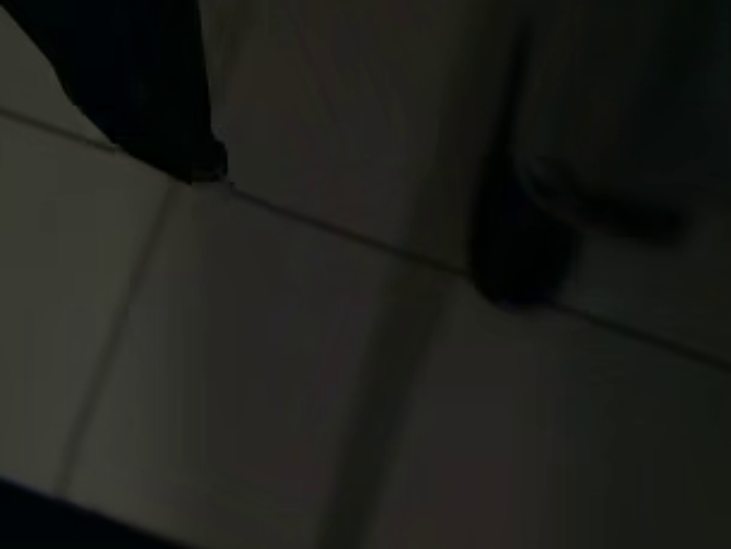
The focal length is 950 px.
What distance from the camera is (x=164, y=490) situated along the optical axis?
25.69 inches

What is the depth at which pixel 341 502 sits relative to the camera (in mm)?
639

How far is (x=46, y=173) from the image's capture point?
679 mm

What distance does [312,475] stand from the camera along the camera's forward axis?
2.107 ft

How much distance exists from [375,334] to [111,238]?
7.65 inches

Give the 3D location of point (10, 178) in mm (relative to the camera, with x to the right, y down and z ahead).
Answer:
(-248, -67, 682)

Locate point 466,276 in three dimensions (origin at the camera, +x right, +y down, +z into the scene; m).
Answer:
(0.068, 0.002, 0.639)

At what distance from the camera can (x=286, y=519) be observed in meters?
0.642

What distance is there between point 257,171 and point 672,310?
295mm

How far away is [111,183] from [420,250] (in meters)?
0.220

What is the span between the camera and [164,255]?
0.664 m

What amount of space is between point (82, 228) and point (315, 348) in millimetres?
183

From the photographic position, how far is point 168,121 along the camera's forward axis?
0.101 m

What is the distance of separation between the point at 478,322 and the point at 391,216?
9.2cm

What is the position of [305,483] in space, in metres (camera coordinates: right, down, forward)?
(-0.040, 0.140, 0.643)

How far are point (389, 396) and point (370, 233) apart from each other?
110 mm

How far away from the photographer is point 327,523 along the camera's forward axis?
639 millimetres

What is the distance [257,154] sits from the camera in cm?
66.2
